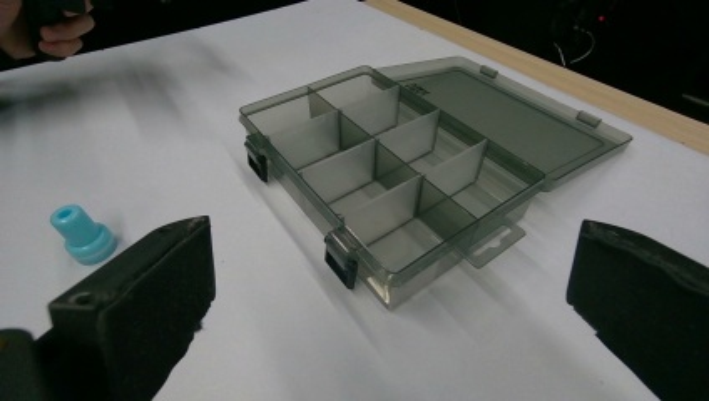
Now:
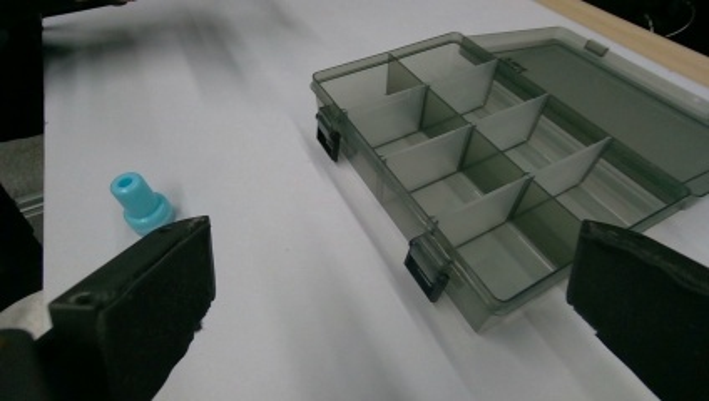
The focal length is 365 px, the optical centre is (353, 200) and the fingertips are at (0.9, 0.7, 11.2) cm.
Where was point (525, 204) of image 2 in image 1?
[427, 201]
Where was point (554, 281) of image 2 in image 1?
[442, 254]
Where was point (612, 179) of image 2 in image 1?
[502, 176]
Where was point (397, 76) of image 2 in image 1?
[317, 105]
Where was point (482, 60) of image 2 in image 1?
[387, 87]
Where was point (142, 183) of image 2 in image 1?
[82, 214]
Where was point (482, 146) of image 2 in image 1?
[387, 156]
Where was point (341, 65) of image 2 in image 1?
[265, 99]
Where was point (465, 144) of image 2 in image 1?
[374, 156]
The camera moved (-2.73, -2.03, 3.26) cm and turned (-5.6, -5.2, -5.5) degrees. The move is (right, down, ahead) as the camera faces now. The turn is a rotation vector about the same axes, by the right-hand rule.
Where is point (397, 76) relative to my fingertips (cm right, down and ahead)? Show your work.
Same point in image 1: (317, 105)
Lens distortion: small
With the camera's turn undone = (317, 105) rotated by (5.6, 5.2, 5.5) degrees = (361, 65)
Parallax in x = 361 − 397 = -36 px
Pixels from centre = 361 − 353 = 8 px
Depth = (focal length × move right − pixels from centre × move ahead) / parallax = (365 × (-2.73) − 8 × 3.26) / (-36) = (-996.45 − 26.08) / (-36) = -1022.53 / (-36) = 28.4 cm
Right of the camera = (x − centre x) × depth / focal length = (397 − 353) × 28.4 / 365 = 3.4 cm
Down from the camera = (y − centre y) × depth / focal length = (76 − 200) × 28.4 / 365 = -9.6 cm
From the fingertips = (right, down, depth) − fingertips = (3.4, -9.6, 28.4) − (0.9, 0.7, 11.2) = (2.5, -10.3, 17.2) cm
Between the fingers? no
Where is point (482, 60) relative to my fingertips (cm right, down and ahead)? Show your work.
Same point in image 1: (387, 87)
Lens distortion: small
With the camera's turn undone = (387, 87) rotated by (5.6, 5.2, 5.5) degrees = (436, 50)
Parallax in x = 436 − 482 = -46 px
Pixels from centre = 436 − 353 = 83 px
Depth = (focal length × move right − pixels from centre × move ahead) / parallax = (365 × (-2.73) − 83 × 3.26) / (-46) = (-996.45 − 270.58) / (-46) = -1267.03 / (-46) = 27.5 cm
Right of the camera = (x − centre x) × depth / focal length = (482 − 353) × 27.5 / 365 = 9.7 cm
Down from the camera = (y − centre y) × depth / focal length = (60 − 200) × 27.5 / 365 = -10.5 cm
From the fingertips = (right, down, depth) − fingertips = (9.7, -10.5, 27.5) − (0.9, 0.7, 11.2) = (8.8, -11.2, 16.3) cm
Between the fingers? no
